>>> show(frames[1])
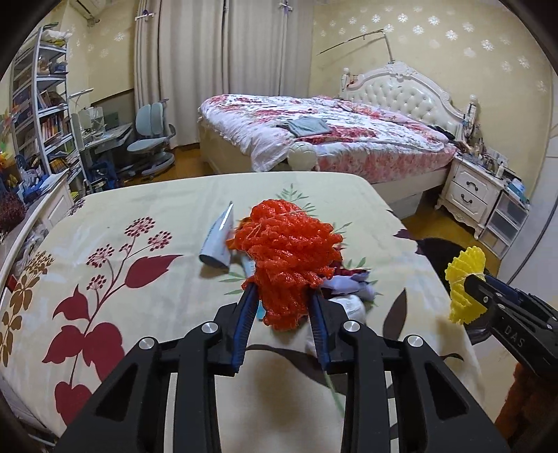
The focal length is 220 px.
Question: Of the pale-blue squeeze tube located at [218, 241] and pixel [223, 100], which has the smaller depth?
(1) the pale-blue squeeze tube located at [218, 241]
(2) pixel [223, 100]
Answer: (1) the pale-blue squeeze tube located at [218, 241]

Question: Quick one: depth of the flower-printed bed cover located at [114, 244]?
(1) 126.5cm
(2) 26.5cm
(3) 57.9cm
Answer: (2) 26.5cm

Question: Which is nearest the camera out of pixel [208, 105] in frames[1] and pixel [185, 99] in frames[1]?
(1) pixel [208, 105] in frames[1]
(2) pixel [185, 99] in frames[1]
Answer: (1) pixel [208, 105] in frames[1]

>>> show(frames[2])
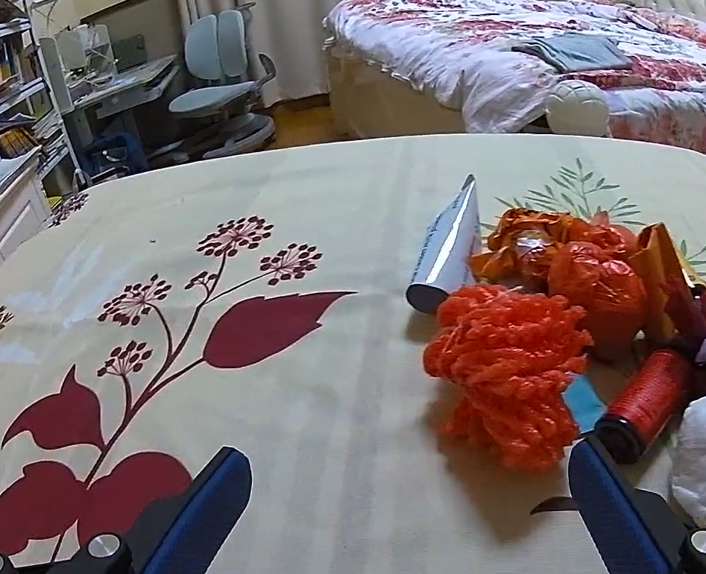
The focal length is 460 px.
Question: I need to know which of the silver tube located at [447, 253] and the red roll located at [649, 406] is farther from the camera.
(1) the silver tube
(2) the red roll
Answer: (1) the silver tube

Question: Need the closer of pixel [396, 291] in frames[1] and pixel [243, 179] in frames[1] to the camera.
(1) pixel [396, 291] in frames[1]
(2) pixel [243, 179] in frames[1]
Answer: (1) pixel [396, 291] in frames[1]

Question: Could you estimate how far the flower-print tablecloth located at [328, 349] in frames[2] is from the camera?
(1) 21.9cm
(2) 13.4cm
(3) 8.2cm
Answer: (1) 21.9cm

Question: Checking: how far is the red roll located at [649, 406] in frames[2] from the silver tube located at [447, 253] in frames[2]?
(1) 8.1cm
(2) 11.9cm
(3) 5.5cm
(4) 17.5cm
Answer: (2) 11.9cm

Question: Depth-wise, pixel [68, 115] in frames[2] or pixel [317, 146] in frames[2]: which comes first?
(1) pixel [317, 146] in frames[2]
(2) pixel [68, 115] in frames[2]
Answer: (1) pixel [317, 146] in frames[2]

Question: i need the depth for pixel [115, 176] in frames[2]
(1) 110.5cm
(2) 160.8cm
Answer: (2) 160.8cm

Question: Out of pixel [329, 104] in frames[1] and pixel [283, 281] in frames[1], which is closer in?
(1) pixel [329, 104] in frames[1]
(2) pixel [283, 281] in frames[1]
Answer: (2) pixel [283, 281] in frames[1]

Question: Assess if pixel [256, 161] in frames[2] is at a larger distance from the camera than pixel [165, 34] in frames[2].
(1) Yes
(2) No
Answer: (2) No

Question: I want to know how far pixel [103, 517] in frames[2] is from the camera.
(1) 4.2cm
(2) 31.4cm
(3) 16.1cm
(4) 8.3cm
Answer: (3) 16.1cm

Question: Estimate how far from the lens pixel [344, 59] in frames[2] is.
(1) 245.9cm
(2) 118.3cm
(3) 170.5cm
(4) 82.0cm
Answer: (3) 170.5cm

